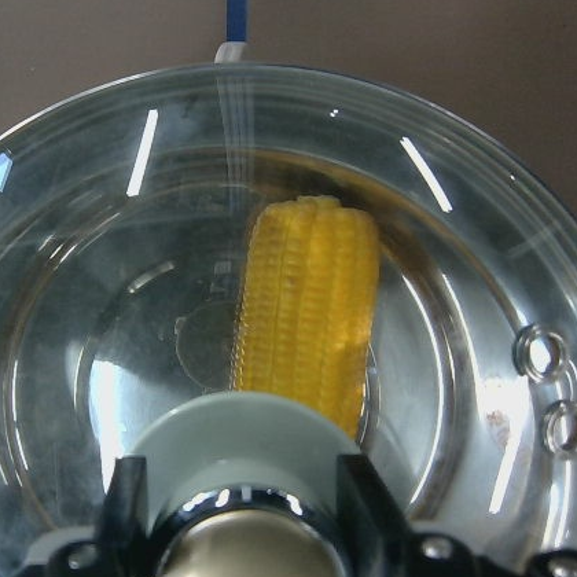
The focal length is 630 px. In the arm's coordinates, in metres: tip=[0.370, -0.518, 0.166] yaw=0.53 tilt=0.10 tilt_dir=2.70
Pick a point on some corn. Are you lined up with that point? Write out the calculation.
Corn: at (313, 254)
Going straight down, the gripper lands at: (241, 490)
Error right in the picture ≈ 0.027 m
Error up in the picture ≈ 0.058 m
Picture right, in the arm's axes = (cos(yaw), sin(yaw)) = (cos(0.53), sin(0.53)) = (0.863, 0.506)
Picture up, in the arm's axes = (-sin(yaw), cos(yaw)) = (-0.506, 0.863)
Move = error right · picture right + error up · picture up = 0.027 · (0.863, 0.506) + 0.058 · (-0.506, 0.863) = (-0.006, 0.064) m
New position = tip + move = (0.370, -0.518) + (-0.006, 0.064) = (0.364, -0.454) m
Length of the move = √((-0.006)² + 0.064²) = 0.064 m
Lined up (within 0.02 m)? 0.064 ≥ 0.02, so no
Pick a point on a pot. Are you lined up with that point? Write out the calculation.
Pot: at (50, 307)
Going straight down, the gripper lands at: (241, 490)
Error right in the picture ≈ -0.072 m
Error up in the picture ≈ 0.039 m
Picture right, in the arm's axes = (cos(yaw), sin(yaw)) = (cos(0.53), sin(0.53)) = (0.863, 0.506)
Picture up, in the arm's axes = (-sin(yaw), cos(yaw)) = (-0.506, 0.863)
Move = error right · picture right + error up · picture up = -0.072 · (0.863, 0.506) + 0.039 · (-0.506, 0.863) = (-0.082, -0.003) m
New position = tip + move = (0.370, -0.518) + (-0.082, -0.003) = (0.288, -0.521) m
Length of the move = √((-0.082)² + (-0.003)²) = 0.082 m
Lined up (within 0.02 m)? 0.082 ≥ 0.02, so no
